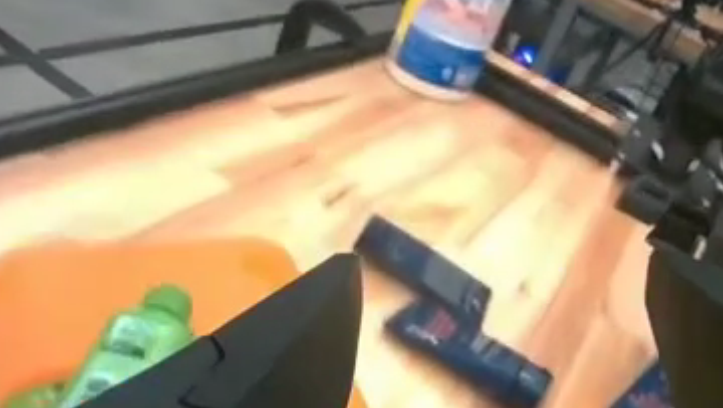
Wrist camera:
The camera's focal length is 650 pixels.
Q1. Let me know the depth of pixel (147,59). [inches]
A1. 99.9in

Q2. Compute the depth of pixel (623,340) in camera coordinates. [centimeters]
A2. 47.7cm

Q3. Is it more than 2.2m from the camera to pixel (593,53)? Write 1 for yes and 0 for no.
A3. 1

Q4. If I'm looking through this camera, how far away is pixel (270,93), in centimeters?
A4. 62.3cm

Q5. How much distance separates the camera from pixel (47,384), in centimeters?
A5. 26.9cm

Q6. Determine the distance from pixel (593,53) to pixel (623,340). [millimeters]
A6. 2788mm

